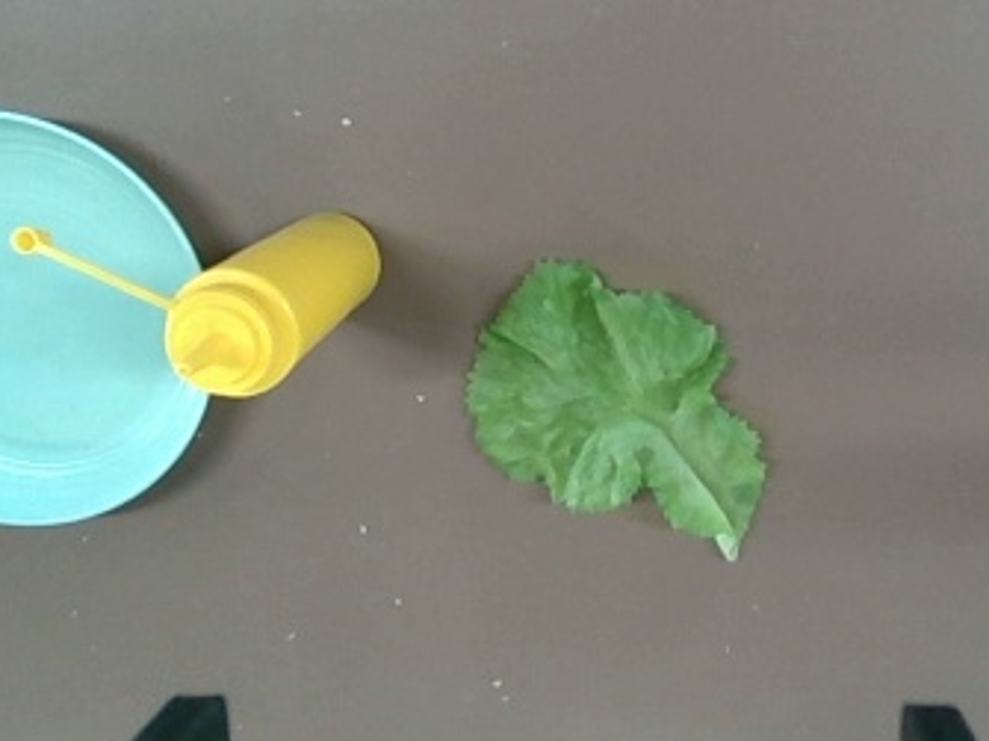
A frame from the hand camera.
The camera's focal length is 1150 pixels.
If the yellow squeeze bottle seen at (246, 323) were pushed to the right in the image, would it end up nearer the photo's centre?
Yes.
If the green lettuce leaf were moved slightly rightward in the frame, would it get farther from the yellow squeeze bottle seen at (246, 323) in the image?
Yes.
